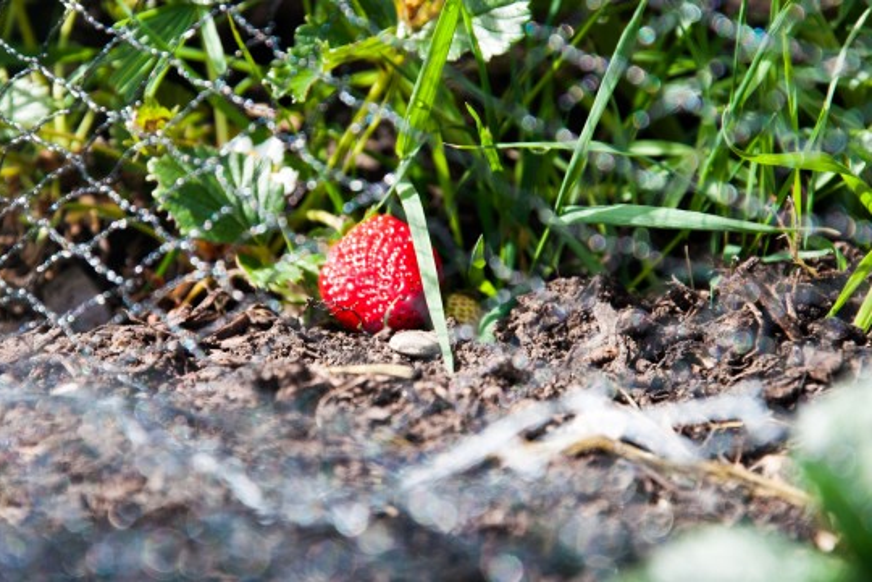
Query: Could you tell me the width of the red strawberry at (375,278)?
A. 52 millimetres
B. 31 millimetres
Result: B
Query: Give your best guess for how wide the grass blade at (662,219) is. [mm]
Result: 4 millimetres.
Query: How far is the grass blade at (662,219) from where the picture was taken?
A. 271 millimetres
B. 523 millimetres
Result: B
